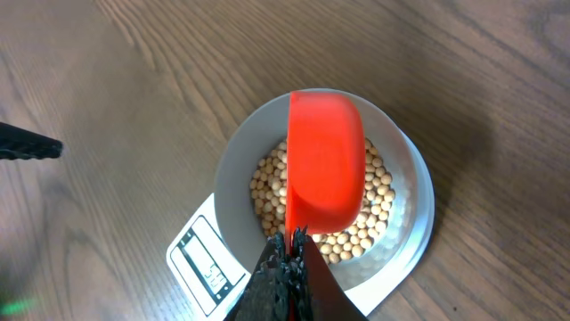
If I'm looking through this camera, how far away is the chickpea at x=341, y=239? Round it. It's 19 cm away.
